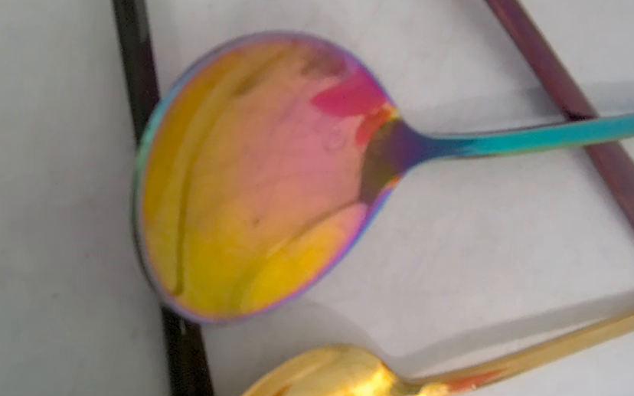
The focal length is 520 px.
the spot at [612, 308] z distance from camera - 14.6 cm
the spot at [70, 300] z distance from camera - 7.8 cm
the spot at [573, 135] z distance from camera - 11.6 cm
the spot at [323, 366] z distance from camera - 9.7 cm
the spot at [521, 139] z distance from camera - 10.9 cm
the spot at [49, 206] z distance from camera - 7.3 cm
